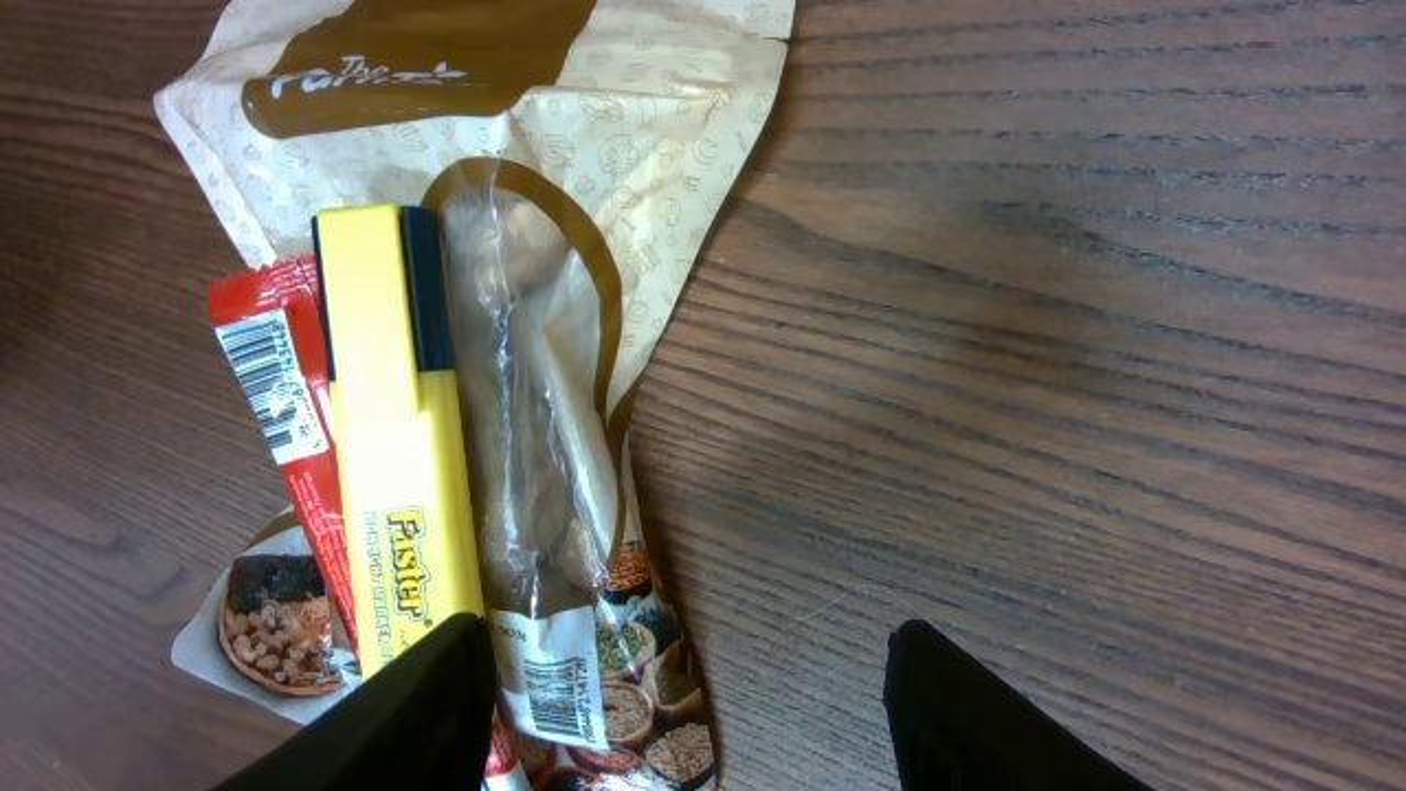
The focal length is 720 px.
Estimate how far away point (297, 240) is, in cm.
16.1
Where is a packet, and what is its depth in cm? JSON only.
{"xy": [550, 119], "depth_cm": 13.4}
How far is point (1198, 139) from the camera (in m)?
0.127
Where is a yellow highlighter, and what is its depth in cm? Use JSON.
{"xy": [398, 431], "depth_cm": 14.0}
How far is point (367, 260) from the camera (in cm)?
13.7
